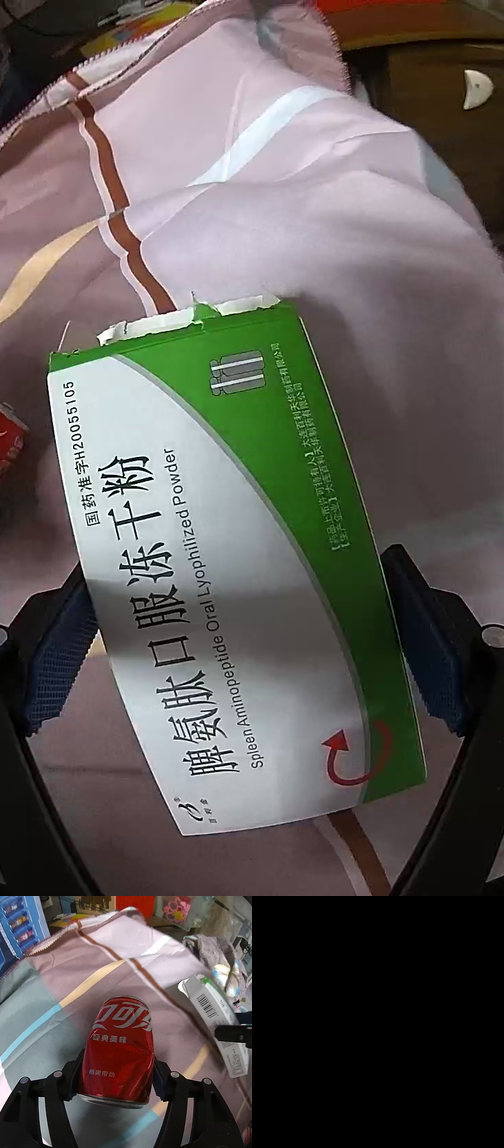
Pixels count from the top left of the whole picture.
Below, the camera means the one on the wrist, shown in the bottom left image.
> Distance, the dented red cola can located at (121, 1043) to the spot at (144, 978)?
[1] 0.305 m
[2] 0.139 m
[3] 0.063 m
[4] 0.670 m
[2] 0.139 m
> I want to know how far the dented red cola can located at (121, 1043) is from the camera.
[1] 0.086 m
[2] 0.147 m
[3] 0.029 m
[4] 0.050 m
[1] 0.086 m
> What's the z-distance of the spot at (144, 978) from the camera?
[1] 0.188 m
[2] 0.111 m
[1] 0.188 m
